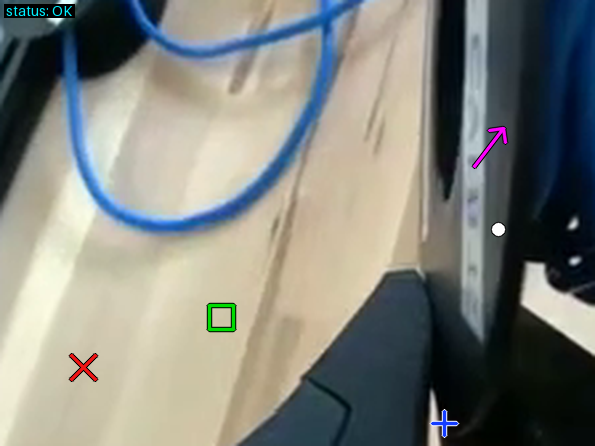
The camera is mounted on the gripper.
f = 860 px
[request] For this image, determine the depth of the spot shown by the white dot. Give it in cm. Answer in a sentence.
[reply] It's 6.9 cm away.
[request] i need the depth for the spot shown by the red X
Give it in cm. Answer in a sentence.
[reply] The depth is 31.7 cm.
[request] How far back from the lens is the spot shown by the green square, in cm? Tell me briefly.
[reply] 29.8 cm, roughly.
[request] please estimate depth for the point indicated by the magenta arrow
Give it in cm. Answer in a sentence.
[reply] The depth is 6.9 cm.
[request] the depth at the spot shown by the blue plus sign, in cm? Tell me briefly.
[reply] Estimated at 9.0 cm.
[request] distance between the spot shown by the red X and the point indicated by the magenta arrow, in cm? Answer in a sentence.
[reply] It comes to 27.1 cm.
